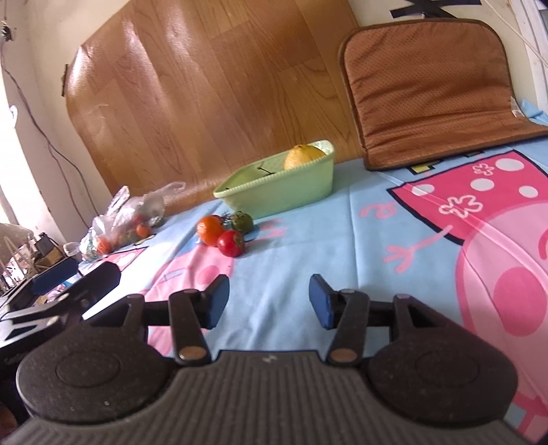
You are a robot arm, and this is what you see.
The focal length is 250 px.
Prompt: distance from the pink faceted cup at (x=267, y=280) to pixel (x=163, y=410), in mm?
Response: not in frame

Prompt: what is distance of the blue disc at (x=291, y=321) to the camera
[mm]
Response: not in the image

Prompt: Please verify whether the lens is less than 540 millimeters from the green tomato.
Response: yes

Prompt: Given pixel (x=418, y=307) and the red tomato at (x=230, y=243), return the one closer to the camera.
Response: pixel (x=418, y=307)

